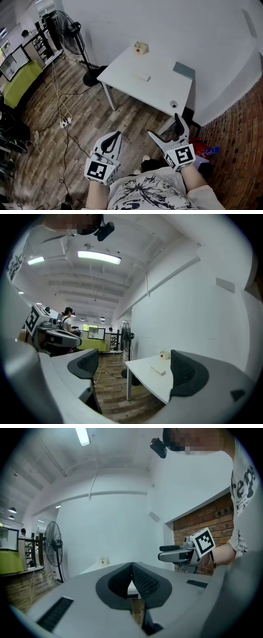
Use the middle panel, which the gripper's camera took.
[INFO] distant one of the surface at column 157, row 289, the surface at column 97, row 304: The surface at column 97, row 304
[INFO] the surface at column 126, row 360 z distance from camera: 2.35 meters
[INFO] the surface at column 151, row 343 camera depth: 1.24 meters
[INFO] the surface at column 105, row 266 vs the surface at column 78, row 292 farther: The surface at column 78, row 292
